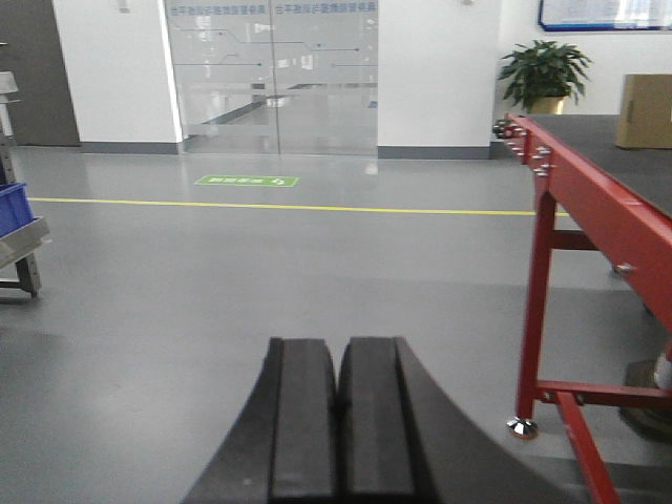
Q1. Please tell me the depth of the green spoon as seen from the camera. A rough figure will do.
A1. I can't find the green spoon in this picture.

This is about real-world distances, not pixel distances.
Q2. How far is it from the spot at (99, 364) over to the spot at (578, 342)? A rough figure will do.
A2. 1.6 meters

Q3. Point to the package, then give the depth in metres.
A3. (642, 110), 1.0 meters

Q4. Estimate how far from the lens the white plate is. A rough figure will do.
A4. I don't see a white plate.

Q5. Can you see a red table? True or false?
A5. True

